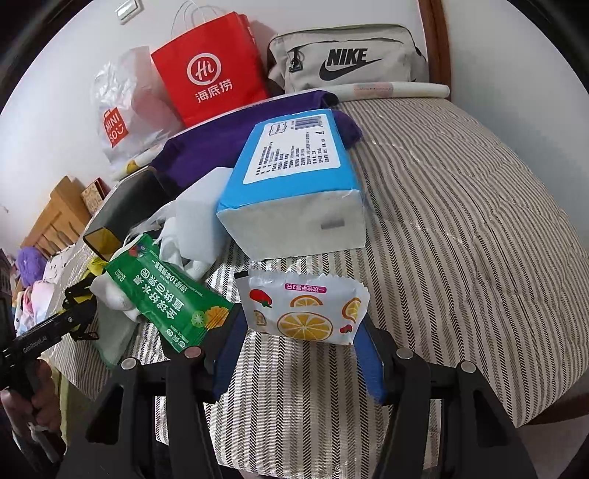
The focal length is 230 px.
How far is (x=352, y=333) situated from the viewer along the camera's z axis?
10.1 centimetres

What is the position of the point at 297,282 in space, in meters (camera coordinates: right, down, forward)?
(-0.001, 0.013, 0.095)

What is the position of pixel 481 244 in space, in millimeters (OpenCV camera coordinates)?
(143, -5, 136)

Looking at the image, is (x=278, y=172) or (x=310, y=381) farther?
(x=278, y=172)

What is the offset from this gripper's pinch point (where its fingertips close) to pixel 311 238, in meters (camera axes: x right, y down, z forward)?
(0.007, -0.045, 0.021)

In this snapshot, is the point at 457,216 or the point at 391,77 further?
the point at 391,77

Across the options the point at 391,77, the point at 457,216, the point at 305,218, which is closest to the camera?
the point at 305,218

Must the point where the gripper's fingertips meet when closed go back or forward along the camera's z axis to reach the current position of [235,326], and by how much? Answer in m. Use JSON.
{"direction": "back", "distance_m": 0.038}

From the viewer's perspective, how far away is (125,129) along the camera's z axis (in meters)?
0.379

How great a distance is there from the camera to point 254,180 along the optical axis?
0.457 feet

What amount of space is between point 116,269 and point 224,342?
0.507ft

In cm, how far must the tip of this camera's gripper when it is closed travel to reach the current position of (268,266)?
5.3

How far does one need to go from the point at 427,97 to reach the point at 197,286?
550 millimetres

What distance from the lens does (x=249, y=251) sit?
16.2 cm

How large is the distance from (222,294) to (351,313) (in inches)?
4.22

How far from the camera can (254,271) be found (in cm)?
9.9

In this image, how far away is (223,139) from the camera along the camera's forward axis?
37.7 centimetres

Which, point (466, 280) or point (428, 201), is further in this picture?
point (428, 201)

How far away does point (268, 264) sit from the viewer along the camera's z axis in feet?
0.560

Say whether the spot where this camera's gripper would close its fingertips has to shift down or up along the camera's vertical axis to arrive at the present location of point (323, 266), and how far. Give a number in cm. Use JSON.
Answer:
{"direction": "up", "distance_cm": 2.5}

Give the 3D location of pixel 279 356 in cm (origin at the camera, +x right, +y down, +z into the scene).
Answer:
(-1.2, 6.5, 12.8)

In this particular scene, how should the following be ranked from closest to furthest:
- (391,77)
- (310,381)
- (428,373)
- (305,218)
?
1. (428,373)
2. (310,381)
3. (305,218)
4. (391,77)

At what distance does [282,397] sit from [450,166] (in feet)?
0.874

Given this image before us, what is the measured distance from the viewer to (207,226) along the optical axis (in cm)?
14.7

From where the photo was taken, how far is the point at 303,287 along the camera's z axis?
9.5 cm

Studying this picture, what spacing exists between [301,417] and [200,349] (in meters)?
0.074

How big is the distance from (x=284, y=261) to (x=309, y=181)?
0.067m
